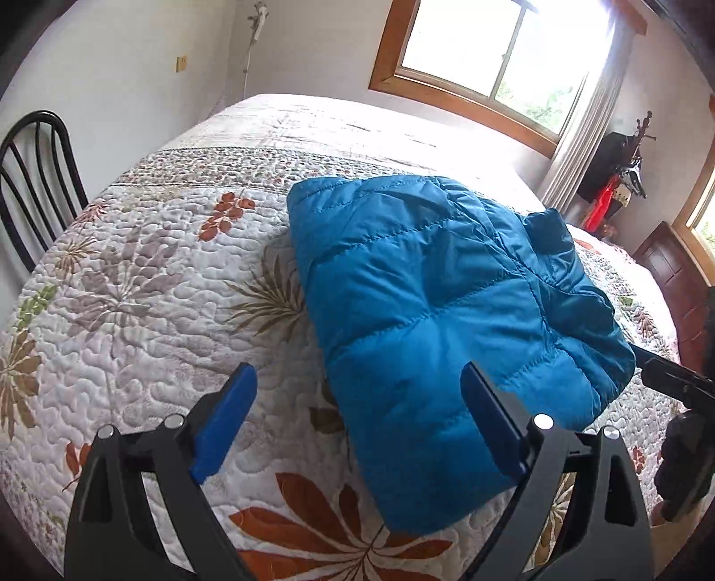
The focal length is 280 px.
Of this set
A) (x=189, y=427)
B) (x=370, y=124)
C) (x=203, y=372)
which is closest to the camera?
(x=189, y=427)

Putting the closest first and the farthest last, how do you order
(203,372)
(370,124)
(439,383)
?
(439,383)
(203,372)
(370,124)

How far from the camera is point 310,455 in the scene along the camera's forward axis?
0.165m

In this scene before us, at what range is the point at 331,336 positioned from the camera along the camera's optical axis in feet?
0.550

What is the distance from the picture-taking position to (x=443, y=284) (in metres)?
0.178

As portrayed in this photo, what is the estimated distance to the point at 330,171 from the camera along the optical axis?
0.420 metres

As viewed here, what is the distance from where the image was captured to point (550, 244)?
0.677 ft

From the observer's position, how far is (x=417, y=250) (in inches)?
7.49

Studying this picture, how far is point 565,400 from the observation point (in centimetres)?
11.6

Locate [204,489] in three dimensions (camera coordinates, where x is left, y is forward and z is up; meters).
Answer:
(0.105, 0.128, -0.133)

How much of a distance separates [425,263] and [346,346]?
0.079 meters

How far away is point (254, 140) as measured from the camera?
486mm

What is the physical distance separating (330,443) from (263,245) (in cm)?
21.2

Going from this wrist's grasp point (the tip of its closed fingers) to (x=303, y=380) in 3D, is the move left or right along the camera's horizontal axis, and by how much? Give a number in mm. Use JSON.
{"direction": "left", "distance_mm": 42}

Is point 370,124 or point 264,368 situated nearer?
point 264,368

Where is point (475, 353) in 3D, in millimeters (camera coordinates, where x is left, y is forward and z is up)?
(-65, 141, -33)

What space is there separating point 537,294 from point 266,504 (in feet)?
0.790

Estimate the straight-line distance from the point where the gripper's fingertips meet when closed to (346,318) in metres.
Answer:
0.041

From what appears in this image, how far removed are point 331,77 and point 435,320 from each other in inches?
70.87

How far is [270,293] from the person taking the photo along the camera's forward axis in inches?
9.75

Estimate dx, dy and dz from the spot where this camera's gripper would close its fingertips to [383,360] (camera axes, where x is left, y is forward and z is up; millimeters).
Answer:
(-14, 14, -1)

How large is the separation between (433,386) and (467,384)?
0.098ft

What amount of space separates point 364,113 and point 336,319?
0.885 metres

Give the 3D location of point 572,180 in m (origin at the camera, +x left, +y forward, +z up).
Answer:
(-1.643, 1.502, 0.874)

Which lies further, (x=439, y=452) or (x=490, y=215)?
(x=490, y=215)

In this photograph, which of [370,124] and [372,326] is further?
[370,124]

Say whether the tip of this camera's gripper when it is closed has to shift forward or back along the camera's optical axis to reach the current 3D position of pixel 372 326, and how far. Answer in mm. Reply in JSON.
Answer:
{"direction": "forward", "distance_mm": 29}
